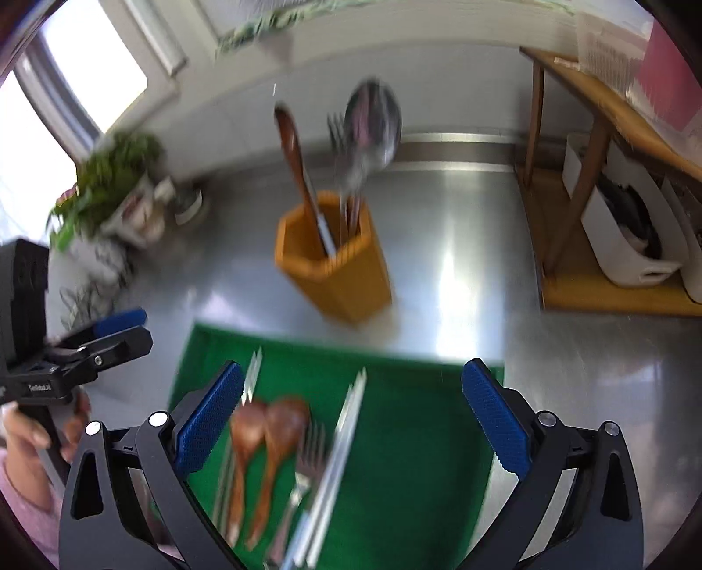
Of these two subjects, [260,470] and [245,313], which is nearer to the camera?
[260,470]

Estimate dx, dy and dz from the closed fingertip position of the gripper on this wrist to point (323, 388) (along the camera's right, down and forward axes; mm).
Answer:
(-26, 56, 108)

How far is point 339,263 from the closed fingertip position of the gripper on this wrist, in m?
0.081

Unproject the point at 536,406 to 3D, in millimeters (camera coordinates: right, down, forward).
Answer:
(166, 105, 181)

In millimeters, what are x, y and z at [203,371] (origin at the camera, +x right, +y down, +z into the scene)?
(-178, 102, 283)

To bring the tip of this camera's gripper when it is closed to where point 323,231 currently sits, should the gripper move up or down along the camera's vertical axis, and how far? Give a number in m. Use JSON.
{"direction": "up", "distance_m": 0.086}

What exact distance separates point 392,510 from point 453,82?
461 millimetres

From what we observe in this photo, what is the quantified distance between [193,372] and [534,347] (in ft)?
1.211

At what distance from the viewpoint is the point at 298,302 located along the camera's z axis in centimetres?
30.7

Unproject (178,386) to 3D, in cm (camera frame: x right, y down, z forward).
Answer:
(-19.6, 11.3, 24.9)

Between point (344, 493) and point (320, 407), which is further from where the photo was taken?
point (320, 407)

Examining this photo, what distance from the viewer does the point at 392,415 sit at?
0.208 metres

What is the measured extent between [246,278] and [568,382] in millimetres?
398

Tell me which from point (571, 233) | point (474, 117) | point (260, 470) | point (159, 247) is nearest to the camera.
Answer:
point (571, 233)

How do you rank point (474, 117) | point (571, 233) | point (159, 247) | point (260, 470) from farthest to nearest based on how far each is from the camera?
point (159, 247) → point (474, 117) → point (260, 470) → point (571, 233)

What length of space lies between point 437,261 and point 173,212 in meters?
0.539

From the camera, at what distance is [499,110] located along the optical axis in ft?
0.860

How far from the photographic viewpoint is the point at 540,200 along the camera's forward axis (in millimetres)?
268

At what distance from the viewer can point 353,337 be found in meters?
0.268

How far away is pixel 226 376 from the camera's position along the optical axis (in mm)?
90

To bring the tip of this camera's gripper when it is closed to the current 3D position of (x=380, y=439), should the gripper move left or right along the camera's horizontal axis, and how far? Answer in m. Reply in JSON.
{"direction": "right", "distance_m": 0.024}

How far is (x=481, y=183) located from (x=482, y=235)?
9.4 cm

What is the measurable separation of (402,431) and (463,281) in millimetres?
159

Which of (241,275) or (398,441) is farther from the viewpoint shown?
(241,275)

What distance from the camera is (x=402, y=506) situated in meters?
0.165

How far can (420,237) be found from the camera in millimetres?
304

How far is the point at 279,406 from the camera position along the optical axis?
22.5 cm
